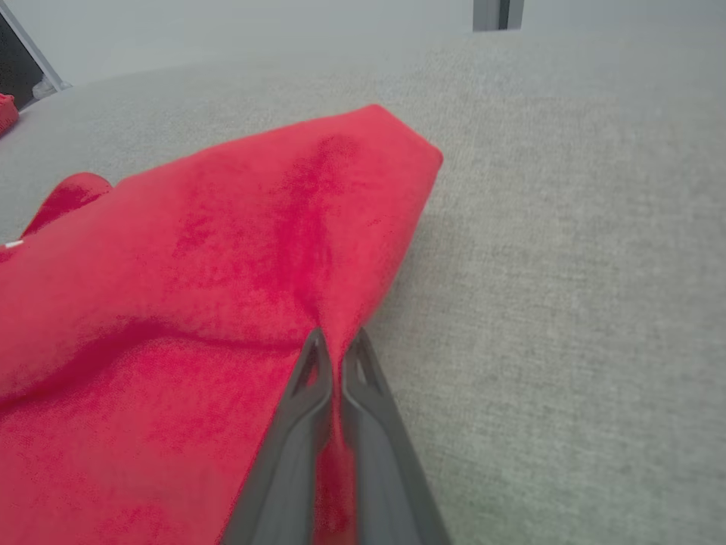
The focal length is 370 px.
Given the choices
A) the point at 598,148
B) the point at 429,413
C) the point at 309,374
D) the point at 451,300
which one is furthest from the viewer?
the point at 598,148

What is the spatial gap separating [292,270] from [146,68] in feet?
3.055

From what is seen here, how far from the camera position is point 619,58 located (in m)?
0.224

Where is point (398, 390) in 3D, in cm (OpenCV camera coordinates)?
(1.1, 3.7, 11.5)

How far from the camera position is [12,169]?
29.0cm

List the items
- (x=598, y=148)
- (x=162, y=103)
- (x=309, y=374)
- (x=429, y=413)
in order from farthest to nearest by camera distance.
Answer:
(x=162, y=103), (x=598, y=148), (x=429, y=413), (x=309, y=374)

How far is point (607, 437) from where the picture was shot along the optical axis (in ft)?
0.324

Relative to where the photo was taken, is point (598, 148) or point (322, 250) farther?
point (598, 148)

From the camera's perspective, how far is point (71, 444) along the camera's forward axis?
0.111 m

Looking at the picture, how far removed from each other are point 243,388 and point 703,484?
0.125m

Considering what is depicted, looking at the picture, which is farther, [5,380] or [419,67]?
[419,67]

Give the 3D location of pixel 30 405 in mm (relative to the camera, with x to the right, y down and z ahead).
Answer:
(-121, 48, 119)

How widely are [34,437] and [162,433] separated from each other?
51 mm

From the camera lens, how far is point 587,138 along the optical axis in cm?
17.5

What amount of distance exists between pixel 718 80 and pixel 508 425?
210mm

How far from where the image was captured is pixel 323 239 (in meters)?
0.116

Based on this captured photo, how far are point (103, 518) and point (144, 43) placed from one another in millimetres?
934

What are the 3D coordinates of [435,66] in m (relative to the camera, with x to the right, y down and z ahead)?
(0.046, -0.132, 0.254)

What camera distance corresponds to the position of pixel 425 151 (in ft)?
0.434

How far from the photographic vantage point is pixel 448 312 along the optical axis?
0.421ft

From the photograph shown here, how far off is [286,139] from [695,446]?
0.144 m

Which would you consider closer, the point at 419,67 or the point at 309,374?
the point at 309,374

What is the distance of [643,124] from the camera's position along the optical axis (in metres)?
0.176
